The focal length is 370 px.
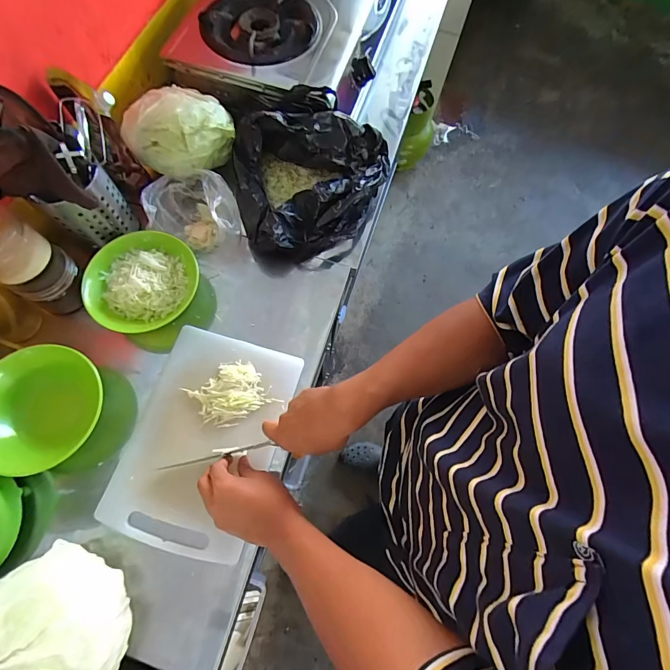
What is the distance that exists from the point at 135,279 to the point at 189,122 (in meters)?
0.273

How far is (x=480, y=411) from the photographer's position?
378 millimetres

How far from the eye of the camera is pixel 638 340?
0.686 ft

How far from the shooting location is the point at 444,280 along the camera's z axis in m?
1.530

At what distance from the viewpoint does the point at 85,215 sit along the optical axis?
550 millimetres

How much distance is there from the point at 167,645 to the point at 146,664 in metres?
0.028

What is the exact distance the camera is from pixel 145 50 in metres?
0.659

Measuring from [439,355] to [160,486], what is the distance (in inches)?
16.59

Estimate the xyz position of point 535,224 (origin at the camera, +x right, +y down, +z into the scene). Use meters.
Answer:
(0.906, -0.499, 1.676)

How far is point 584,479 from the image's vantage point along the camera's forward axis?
8.37 inches

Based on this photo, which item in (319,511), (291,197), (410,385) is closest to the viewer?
(410,385)

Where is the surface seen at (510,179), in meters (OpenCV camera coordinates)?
(0.805, -0.716, 1.702)

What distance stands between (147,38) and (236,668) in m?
1.384

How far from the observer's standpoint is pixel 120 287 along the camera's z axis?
55.8 cm

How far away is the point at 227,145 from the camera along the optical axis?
0.655m

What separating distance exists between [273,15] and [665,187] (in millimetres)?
743

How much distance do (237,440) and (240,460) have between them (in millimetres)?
29

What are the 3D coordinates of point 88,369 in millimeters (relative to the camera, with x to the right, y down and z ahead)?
(-362, 51, 545)

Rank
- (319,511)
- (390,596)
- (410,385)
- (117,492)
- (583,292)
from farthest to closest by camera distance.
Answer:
(319,511)
(117,492)
(410,385)
(390,596)
(583,292)

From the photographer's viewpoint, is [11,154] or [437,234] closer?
[11,154]

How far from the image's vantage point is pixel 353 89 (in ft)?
2.337

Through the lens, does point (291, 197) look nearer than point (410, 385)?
No

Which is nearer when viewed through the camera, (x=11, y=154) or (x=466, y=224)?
(x=11, y=154)
